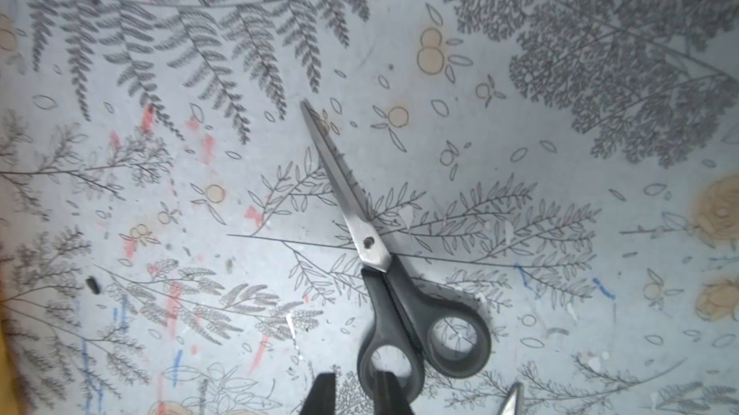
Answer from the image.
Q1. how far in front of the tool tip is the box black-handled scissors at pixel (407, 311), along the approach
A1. Around 42 millimetres.

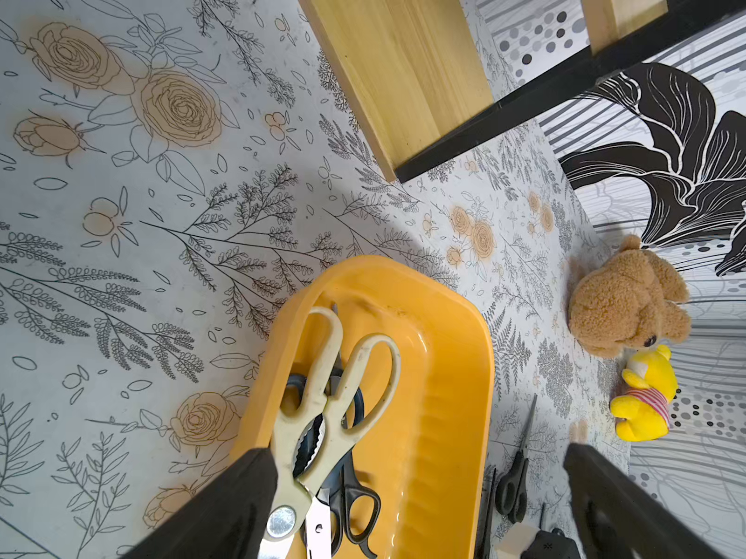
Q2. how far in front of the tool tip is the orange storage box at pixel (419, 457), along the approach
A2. Around 107 millimetres.

